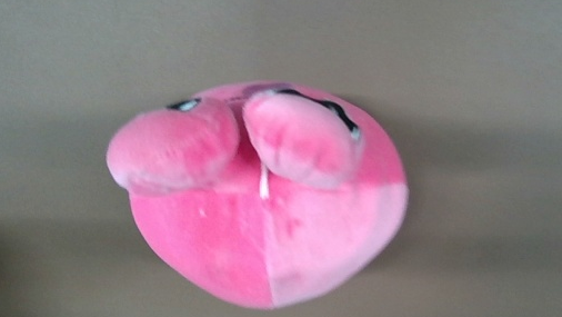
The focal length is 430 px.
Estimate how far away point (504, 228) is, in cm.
38.3
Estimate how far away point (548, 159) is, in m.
0.36
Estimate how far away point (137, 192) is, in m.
0.19
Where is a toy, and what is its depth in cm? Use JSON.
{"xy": [268, 187], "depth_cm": 21.8}
